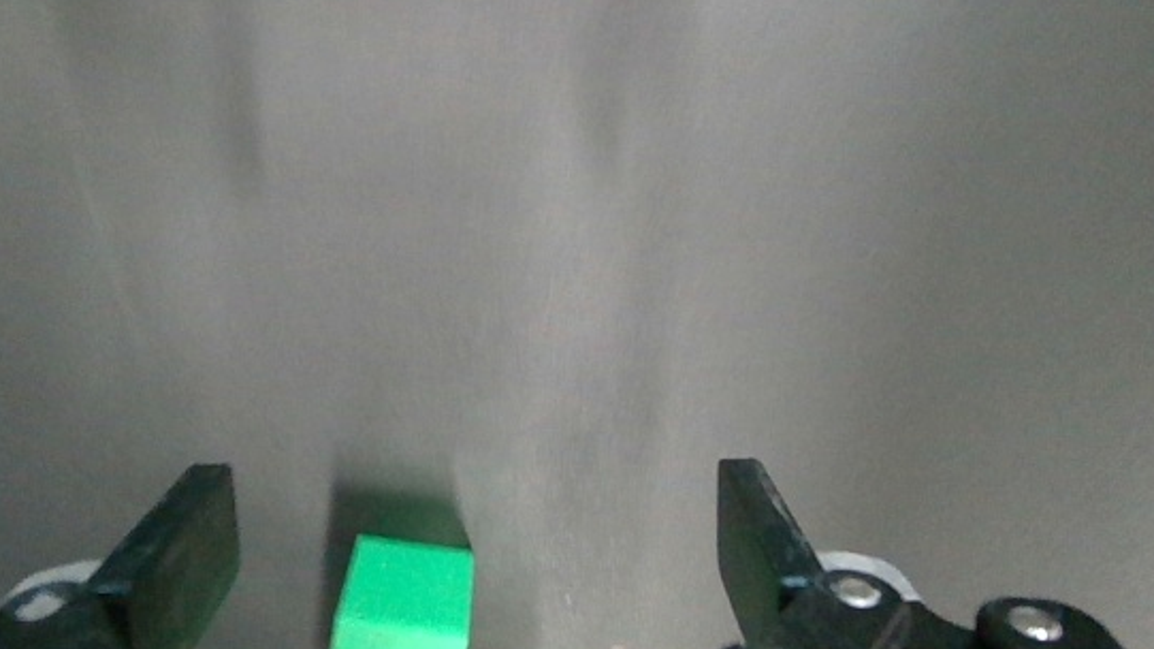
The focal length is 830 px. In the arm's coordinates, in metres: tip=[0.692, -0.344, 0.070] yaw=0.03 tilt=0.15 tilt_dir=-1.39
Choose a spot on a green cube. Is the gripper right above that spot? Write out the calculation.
Green cube: pixel (404, 615)
Going straight down, the gripper lands at: (489, 361)
Error right in the image: about -0.025 m
Error up in the image: about -0.062 m
Image right, in the arm's axes = (cos(yaw), sin(yaw)) = (cos(0.03), sin(0.03)) = (1.000, 0.030)
Image up, in the arm's axes = (-sin(yaw), cos(yaw)) = (-0.030, 1.000)
Move = error right * image right + error up * image up = -0.025 * (1.000, 0.030) + (-0.062) * (-0.030, 1.000) = (-0.023, -0.063) m
Target = tip + move = (0.692, -0.344) + (-0.023, -0.063) = (0.669, -0.407) m
Length of the move = sqrt((-0.023)^2 + (-0.063)^2) = 0.067 m
Lined up (within 0.02 m)? 0.067 >= 0.02, so no
